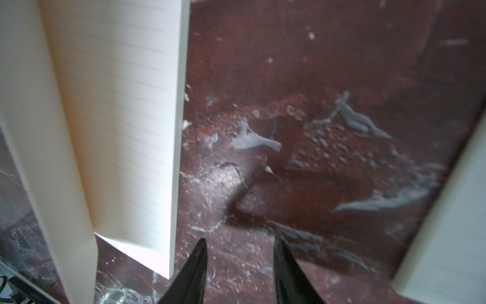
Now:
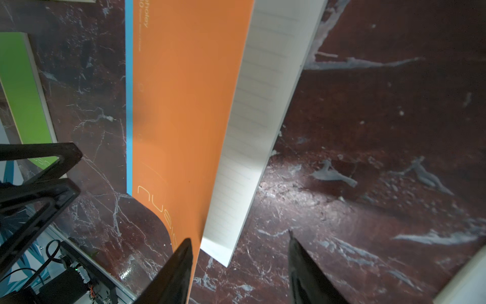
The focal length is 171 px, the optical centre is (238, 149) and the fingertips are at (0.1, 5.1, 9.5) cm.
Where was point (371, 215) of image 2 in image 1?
[305, 184]
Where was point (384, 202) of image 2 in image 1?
[315, 165]
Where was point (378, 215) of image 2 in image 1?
[312, 183]
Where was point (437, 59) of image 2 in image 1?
out of view
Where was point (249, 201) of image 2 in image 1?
[169, 191]
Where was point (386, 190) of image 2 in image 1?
[315, 148]
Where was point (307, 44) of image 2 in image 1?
out of view
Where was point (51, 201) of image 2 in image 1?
out of view
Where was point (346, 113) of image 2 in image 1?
[251, 52]
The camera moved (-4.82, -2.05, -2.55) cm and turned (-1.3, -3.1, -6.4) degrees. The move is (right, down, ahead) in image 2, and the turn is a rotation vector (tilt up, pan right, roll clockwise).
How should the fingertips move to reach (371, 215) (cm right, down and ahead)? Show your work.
Same point in image 1: (305, 184)
Lens distortion: small
Without the rotation = (305, 184) rotated by (1.3, 3.1, 6.4) degrees = (311, 189)
Shift in x = 311 - 371 = -60 px
Pixels from centre = 311 - 238 = 73 px
Depth = (focal length * move right - pixels from centre * move ahead) / shift = (171 * (-4.82) - 73 * (-2.55)) / (-60) = (-824.22 - (-186.15)) / (-60) = -638.07 / (-60) = 10.6 cm
Right of the camera: about 8.3 cm
Down from the camera: about 3.8 cm
Offset = (right, down, depth) - fingertips = (8.3, 3.8, 10.6) - (0.1, 5.1, 9.5) = (8.2, -1.3, 1.1) cm
If I closed now, would that point be between the fingertips? no
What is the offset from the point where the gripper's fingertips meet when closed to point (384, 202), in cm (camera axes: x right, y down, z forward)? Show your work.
Same point in image 1: (315, 165)
Lens distortion: small
Without the rotation = (315, 165) rotated by (1.3, 3.1, 6.4) degrees = (324, 171)
Shift in x = 324 - 384 = -60 px
Pixels from centre = 324 - 238 = 86 px
Depth = (focal length * move right - pixels from centre * move ahead) / shift = (171 * (-4.82) - 86 * (-2.55)) / (-60) = (-824.22 - (-219.3)) / (-60) = -604.92 / (-60) = 10.1 cm
Right of the camera: about 8.6 cm
Down from the camera: about 2.9 cm
Offset = (right, down, depth) - fingertips = (8.6, 2.9, 10.1) - (0.1, 5.1, 9.5) = (8.5, -2.2, 0.6) cm
If I closed now, would that point be between the fingertips? no
